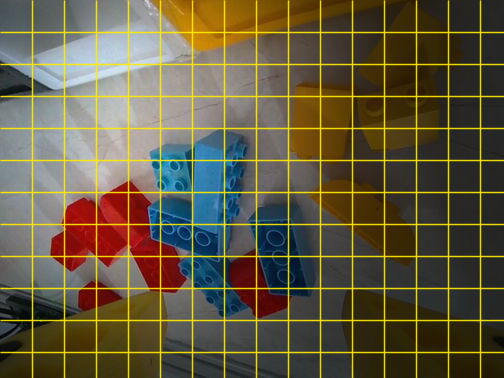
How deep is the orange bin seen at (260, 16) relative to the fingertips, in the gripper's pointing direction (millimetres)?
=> 90 mm
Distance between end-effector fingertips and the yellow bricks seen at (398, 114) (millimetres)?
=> 101 mm
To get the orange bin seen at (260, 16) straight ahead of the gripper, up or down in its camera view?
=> up
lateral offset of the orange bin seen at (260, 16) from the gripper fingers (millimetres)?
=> right by 3 mm
